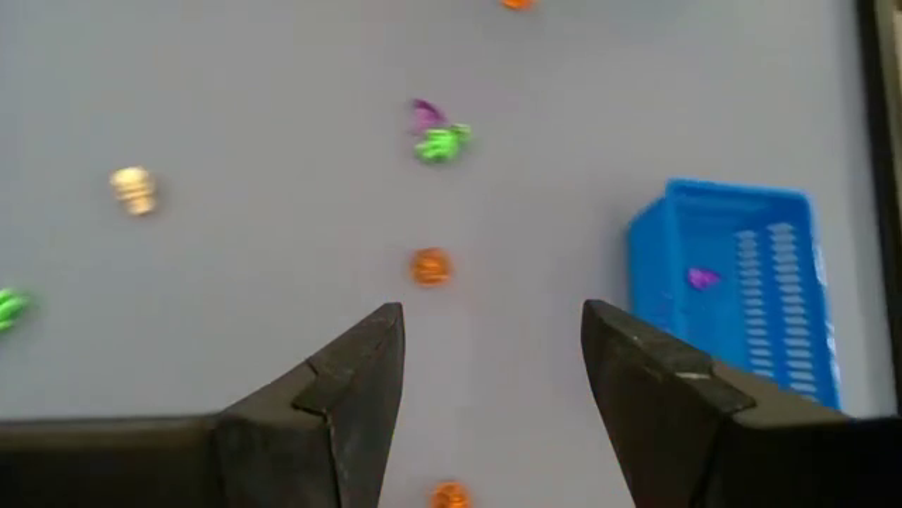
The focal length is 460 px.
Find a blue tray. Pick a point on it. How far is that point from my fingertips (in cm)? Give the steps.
Where the fingertips would meet: pixel (494, 331), depth: about 10.9 cm
Blue tray: pixel (740, 284), depth: about 33.0 cm
Forward = object depth - fingertip depth = 33.0 - 10.9 = 22.1 cm
Right of the fingertips: about 20.2 cm
Down from the fingertips: about 0.4 cm
Distance = sqrt(forward^2 + right^2 + down^2) = sqrt(22.1^2 + 20.2^2 + 0.4^2) = 29.9 cm
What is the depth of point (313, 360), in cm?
7.4
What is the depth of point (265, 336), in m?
0.254
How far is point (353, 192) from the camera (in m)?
0.280
